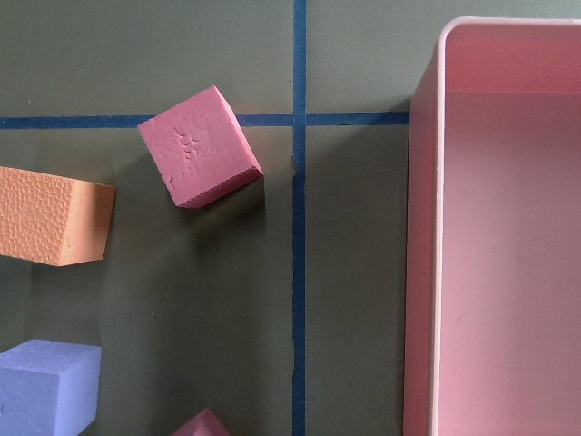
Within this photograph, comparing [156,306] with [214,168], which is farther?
[156,306]

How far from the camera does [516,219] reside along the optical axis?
32.8 cm

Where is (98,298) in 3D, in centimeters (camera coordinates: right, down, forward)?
(-15.9, 6.7, 34.5)

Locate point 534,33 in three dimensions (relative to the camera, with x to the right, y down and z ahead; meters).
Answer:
(0.140, -0.106, 0.241)

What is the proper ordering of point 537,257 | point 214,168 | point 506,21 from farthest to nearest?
point 537,257
point 214,168
point 506,21

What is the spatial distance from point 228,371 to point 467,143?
0.264 metres

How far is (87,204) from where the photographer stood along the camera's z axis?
1.006ft

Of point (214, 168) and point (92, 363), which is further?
point (92, 363)

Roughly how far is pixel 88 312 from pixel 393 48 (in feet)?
1.073

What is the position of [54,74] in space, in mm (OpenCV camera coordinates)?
(-196, -118, 347)

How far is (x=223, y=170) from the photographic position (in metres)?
0.283

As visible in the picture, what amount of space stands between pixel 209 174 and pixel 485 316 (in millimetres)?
238

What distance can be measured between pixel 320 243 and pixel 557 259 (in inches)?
7.27

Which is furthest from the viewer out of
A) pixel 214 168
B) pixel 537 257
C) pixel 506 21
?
pixel 537 257

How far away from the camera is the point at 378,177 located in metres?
0.335

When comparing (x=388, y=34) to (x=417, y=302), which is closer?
(x=417, y=302)

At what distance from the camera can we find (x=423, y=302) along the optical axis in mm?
263

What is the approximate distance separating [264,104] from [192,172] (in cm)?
9.3

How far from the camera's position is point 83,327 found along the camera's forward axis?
34.6 centimetres

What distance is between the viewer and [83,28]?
346 mm

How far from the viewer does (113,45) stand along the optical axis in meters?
0.345

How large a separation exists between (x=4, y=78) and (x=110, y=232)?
0.158 meters

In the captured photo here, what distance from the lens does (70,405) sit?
0.996ft
